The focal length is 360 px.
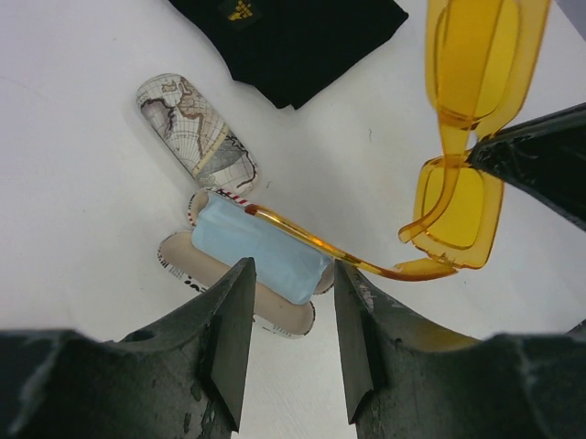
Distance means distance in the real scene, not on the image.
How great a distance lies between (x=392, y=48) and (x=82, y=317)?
0.47m

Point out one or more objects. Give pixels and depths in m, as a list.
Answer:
- blue cloth (266, 251): 0.345 m
- open case (179, 261): 0.321 m
- table (83, 238): 0.353 m
- orange sunglasses (467, 120): 0.160 m

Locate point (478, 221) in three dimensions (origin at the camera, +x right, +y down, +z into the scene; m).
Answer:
(0.092, 0.002, 0.183)

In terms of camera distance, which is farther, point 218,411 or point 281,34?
point 281,34

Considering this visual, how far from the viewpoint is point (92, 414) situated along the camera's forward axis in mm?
37

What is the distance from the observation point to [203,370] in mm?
66

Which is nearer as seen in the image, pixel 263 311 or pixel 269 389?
pixel 263 311

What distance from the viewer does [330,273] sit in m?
0.34

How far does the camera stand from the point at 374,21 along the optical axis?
0.43 m

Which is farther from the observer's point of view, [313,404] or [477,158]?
[313,404]

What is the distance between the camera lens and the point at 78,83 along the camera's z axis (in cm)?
39.0

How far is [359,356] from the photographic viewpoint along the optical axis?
87 mm

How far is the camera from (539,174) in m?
0.15

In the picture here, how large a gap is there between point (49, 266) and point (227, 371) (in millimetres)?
340

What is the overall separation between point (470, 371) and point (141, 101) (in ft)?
1.28

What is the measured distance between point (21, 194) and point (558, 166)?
0.44 m

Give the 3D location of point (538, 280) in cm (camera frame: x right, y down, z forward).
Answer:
(27.6, 7.1, 40.6)

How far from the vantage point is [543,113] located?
458 millimetres
